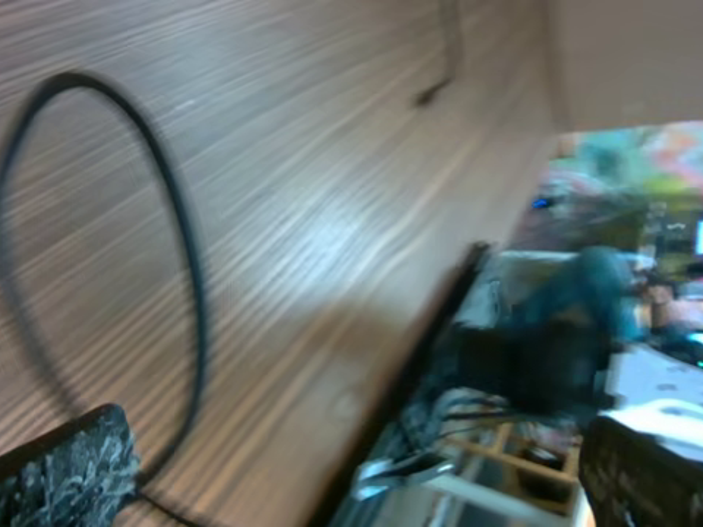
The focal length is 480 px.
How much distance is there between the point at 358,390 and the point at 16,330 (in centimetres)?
25.6

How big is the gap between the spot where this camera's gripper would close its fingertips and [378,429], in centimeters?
32.6

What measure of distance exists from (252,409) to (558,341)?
24.7 cm

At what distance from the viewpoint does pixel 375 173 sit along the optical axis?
0.383m

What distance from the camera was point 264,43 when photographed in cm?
28.3

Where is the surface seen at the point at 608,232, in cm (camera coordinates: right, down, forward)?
(123.6, -15.1, 224.2)

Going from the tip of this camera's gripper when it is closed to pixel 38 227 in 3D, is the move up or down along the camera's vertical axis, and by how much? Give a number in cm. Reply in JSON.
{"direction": "up", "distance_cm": 4.9}

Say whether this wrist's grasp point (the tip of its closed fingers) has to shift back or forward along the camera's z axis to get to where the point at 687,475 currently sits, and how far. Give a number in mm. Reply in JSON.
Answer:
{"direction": "back", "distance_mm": 29}

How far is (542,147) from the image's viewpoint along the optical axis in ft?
2.347

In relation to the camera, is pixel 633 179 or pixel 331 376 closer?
pixel 331 376

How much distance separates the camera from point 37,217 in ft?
0.654

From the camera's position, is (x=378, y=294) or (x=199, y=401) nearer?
(x=199, y=401)

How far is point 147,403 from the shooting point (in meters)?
0.246

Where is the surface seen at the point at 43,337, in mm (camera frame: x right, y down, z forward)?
(-132, 32, 205)

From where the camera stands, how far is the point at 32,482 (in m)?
0.069

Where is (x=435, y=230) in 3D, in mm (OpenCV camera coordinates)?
(84, -33, 471)

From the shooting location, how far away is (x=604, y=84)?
0.719 m

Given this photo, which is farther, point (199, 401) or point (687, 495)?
point (199, 401)

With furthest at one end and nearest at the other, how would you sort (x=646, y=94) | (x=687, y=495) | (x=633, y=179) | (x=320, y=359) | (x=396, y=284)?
(x=633, y=179), (x=646, y=94), (x=396, y=284), (x=320, y=359), (x=687, y=495)

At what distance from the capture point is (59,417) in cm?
21.3

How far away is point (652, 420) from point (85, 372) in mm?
373

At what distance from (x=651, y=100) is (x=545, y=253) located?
67.50 inches

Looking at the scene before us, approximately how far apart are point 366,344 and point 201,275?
175 millimetres

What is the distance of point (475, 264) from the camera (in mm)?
540

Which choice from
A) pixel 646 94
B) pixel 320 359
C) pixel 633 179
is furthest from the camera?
pixel 633 179

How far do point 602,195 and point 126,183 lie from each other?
7.780 ft

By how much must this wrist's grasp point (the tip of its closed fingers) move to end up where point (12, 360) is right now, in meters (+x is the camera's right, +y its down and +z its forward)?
(-0.141, 0.006, 0.102)
